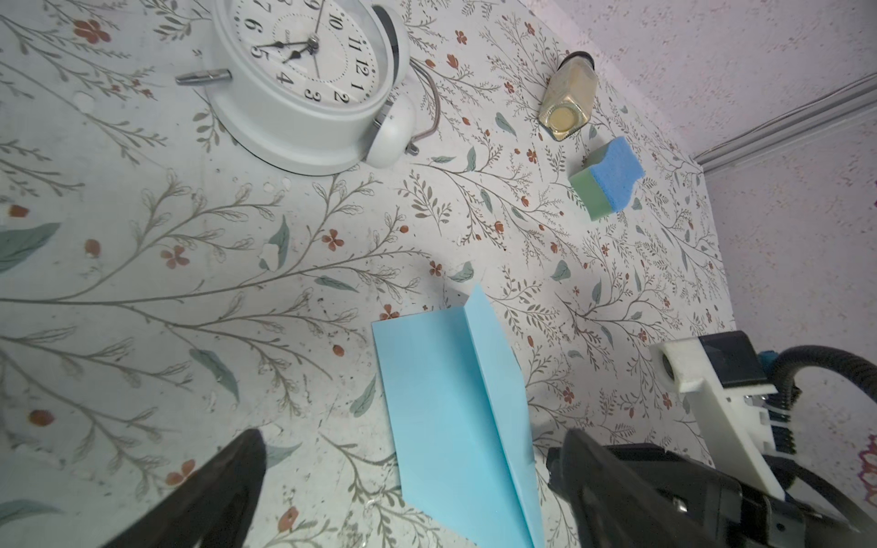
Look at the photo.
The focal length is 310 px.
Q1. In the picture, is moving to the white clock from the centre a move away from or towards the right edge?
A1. Away from

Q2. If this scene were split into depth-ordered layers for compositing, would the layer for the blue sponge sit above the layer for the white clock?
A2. No

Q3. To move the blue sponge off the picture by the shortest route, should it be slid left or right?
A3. Right

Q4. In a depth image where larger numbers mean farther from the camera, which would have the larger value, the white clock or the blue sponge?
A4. The blue sponge

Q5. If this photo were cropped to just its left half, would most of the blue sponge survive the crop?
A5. No

